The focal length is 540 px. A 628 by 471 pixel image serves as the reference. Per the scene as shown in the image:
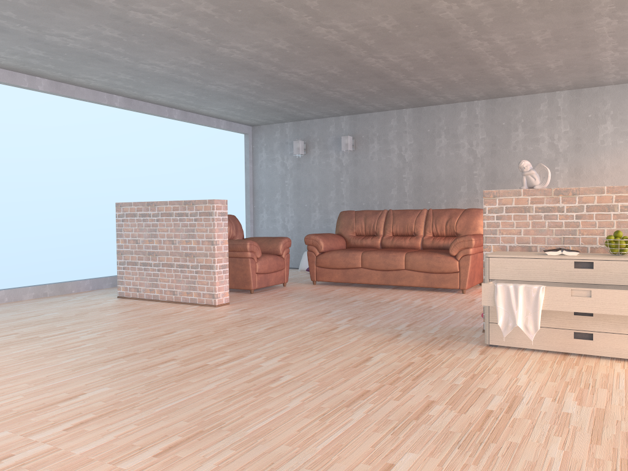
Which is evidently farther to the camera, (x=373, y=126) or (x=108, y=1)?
(x=373, y=126)

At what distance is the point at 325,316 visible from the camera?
4791 mm

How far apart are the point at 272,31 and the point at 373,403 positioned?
337cm

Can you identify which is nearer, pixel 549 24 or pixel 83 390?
pixel 83 390

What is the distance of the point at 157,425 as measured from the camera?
2.30m

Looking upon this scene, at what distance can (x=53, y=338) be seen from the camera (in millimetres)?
4002

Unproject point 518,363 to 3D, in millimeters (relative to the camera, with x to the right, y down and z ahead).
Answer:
(1203, 752, 3198)

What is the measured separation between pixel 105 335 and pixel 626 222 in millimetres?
3764

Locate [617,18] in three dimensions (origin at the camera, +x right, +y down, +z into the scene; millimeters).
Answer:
(2490, -1777, 4457)

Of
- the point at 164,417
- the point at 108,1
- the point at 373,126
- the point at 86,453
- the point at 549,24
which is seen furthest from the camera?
the point at 373,126

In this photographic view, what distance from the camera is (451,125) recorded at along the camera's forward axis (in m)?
7.78

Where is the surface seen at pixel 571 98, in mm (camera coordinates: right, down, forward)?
(3317, -1763, 6996)

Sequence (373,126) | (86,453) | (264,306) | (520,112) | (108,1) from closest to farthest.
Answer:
1. (86,453)
2. (108,1)
3. (264,306)
4. (520,112)
5. (373,126)

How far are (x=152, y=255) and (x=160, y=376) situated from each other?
2.93 m

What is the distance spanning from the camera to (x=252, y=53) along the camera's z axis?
527cm

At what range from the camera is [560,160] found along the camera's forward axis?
709 centimetres

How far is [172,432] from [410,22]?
12.1 ft

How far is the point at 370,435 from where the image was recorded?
7.11 ft

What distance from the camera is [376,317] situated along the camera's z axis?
471cm

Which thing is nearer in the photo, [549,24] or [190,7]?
[190,7]

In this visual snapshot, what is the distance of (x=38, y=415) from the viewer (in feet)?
7.99

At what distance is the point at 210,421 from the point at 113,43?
3.90m

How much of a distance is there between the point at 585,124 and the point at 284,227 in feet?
15.6
